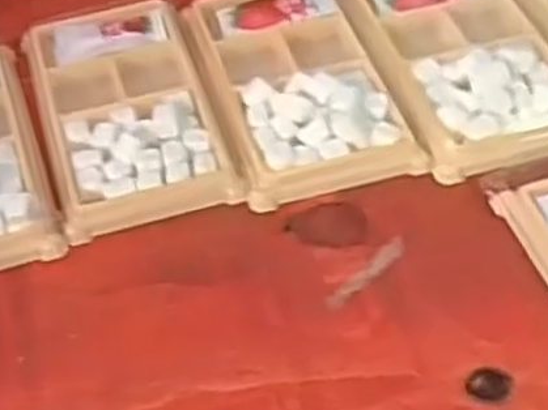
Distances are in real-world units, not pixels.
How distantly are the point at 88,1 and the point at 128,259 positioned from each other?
0.16 metres

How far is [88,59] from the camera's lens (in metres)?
0.43

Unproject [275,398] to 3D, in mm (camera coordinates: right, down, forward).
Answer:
(0, 71, 328)

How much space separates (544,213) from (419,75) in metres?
0.09

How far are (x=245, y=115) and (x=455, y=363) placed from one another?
14.4 cm

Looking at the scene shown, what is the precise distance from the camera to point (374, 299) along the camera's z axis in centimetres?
35.5

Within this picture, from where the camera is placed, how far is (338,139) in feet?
1.28

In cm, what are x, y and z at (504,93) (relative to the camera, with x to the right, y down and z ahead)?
(10.0, -4.9, 40.4)

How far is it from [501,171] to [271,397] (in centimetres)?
14.4

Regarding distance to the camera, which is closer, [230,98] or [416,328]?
[416,328]

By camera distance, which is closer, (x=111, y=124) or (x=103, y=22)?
(x=111, y=124)

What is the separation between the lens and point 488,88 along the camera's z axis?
40.6cm

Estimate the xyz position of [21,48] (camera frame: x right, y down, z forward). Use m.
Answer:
(-0.125, -0.077, 0.438)

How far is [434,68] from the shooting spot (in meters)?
0.42

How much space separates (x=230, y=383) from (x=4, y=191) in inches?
5.03

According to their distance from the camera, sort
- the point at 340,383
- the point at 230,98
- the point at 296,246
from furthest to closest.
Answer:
the point at 230,98
the point at 296,246
the point at 340,383

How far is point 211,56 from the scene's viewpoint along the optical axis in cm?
43.0

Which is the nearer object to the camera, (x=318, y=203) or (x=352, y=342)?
(x=352, y=342)

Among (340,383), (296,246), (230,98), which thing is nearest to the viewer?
(340,383)

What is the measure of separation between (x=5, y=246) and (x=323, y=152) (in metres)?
0.14

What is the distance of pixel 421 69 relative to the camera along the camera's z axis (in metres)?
0.42

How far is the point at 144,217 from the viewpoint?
379mm

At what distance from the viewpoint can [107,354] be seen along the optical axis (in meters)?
0.34
